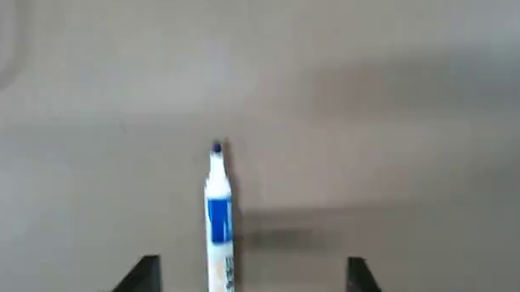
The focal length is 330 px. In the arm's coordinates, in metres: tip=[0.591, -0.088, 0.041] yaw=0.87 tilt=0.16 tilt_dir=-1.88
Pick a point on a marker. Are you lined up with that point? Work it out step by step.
Marker: at (218, 227)
Spot straight below the gripper: (270, 228)
Error right in the picture ~ -0.027 m
Error up in the picture ~ 0.005 m
Picture right, in the arm's axes = (cos(yaw), sin(yaw)) = (cos(0.87), sin(0.87)) = (0.645, 0.764)
Picture up, in the arm's axes = (-sin(yaw), cos(yaw)) = (-0.764, 0.645)
Move = error right * picture right + error up * picture up = -0.027 * (0.645, 0.764) + 0.005 * (-0.764, 0.645) = (-0.021, -0.017) m
Goal = tip + move = (0.591, -0.088) + (-0.021, -0.017) = (0.570, -0.105) m
Distance to move = sqrt((-0.021)**2 + (-0.017)**2) = 0.027 m
Lined up (within 0.02 m)? 0.027 >= 0.02, so no
